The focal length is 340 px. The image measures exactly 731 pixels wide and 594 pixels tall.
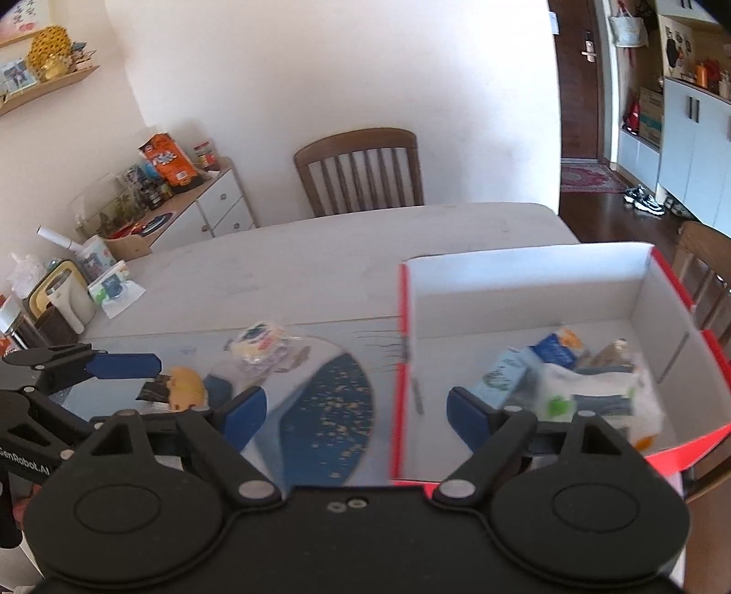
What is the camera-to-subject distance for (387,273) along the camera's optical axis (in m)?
0.491

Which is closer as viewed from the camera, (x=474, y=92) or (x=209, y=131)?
(x=474, y=92)

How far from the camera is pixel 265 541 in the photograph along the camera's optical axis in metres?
0.044

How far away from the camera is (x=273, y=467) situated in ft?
1.001

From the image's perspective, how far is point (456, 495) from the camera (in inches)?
2.12

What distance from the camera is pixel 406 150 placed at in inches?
41.69

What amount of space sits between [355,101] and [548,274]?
102.1cm

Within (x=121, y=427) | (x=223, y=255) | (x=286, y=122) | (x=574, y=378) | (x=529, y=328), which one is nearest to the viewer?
(x=121, y=427)

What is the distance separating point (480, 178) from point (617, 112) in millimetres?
2043

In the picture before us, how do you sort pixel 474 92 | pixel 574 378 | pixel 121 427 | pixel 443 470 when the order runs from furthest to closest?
1. pixel 474 92
2. pixel 443 470
3. pixel 574 378
4. pixel 121 427

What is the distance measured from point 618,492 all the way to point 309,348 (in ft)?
1.271

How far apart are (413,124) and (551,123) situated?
516 millimetres

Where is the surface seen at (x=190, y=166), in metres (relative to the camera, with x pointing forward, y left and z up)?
(1.041, 0.607, 0.529)

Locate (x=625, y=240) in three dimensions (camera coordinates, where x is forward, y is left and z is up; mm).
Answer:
(1519, -1576, 427)

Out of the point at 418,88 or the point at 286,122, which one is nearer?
the point at 418,88

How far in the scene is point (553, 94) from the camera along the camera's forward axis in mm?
867

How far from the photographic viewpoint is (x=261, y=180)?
50.02 inches

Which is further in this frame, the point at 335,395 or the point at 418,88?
the point at 418,88

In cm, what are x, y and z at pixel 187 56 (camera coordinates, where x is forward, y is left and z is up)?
(89.5, 65.2, 97.3)

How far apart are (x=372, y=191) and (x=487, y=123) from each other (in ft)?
1.660

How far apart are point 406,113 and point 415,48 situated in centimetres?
24.7

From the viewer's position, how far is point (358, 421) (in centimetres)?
32.6

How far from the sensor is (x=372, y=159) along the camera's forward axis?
3.778ft
